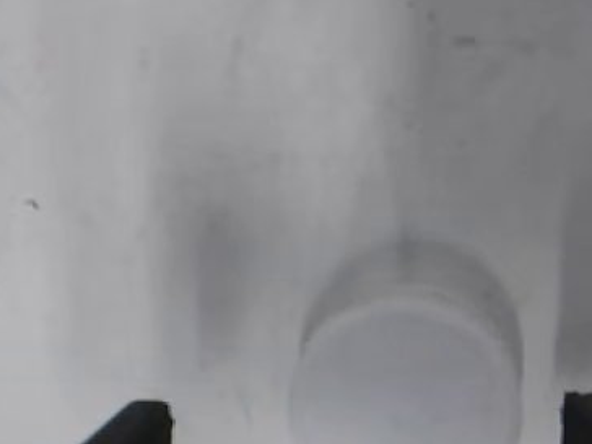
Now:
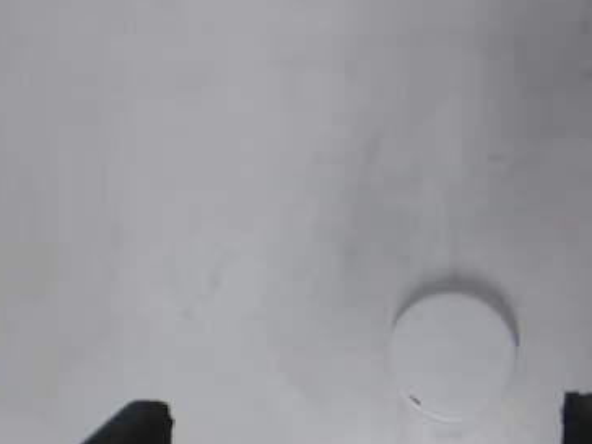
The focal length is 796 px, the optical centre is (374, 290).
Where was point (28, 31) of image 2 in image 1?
out of view
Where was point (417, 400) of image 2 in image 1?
out of view
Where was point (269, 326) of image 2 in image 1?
[78, 358]
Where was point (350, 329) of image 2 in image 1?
[222, 360]
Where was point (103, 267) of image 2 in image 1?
out of view
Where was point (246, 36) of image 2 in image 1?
out of view
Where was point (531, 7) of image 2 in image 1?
out of view
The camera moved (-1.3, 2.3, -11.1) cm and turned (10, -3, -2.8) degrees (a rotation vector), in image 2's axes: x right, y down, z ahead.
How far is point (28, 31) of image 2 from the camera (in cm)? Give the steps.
Match in image 1: out of view, so can't triangulate
Depth by eye ≈ 25.9 cm
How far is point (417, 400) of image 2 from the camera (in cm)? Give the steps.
Match in image 1: out of view, so can't triangulate
Depth by eye ≈ 23.9 cm
